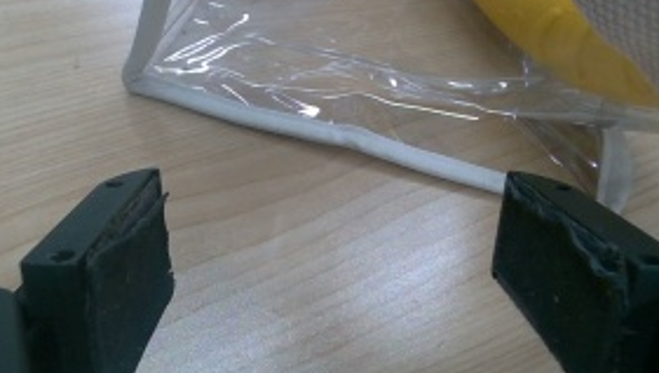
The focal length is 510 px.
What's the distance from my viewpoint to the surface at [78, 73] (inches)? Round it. Roughly 8 in.
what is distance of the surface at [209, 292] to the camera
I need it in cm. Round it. Roughly 17 cm from the viewpoint.
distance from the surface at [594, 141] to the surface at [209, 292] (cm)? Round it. Straight line: 18 cm.
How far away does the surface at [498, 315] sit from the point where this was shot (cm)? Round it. It's about 18 cm away.
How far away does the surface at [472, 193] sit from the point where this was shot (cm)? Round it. Approximately 21 cm.
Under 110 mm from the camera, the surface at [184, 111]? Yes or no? No.
